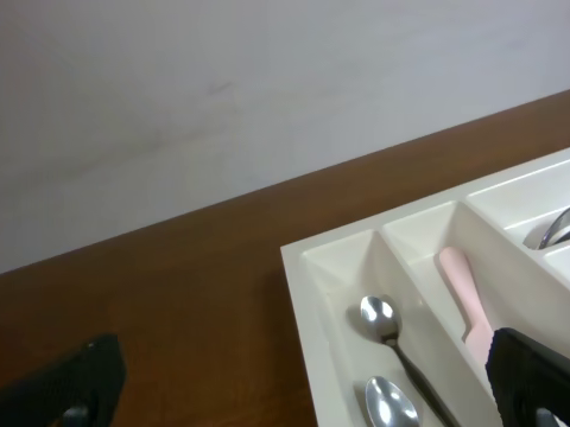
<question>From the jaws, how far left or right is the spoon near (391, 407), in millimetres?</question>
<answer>right by 51</answer>
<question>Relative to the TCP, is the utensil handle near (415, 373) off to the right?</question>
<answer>yes</answer>
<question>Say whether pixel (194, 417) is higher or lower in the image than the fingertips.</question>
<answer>lower</answer>
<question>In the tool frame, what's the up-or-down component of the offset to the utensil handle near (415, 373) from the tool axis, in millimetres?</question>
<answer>down by 149</answer>
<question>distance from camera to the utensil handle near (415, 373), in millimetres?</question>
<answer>272</answer>
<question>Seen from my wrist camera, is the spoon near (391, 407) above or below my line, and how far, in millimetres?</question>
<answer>down by 140</answer>
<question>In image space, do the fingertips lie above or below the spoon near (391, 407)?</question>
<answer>above</answer>
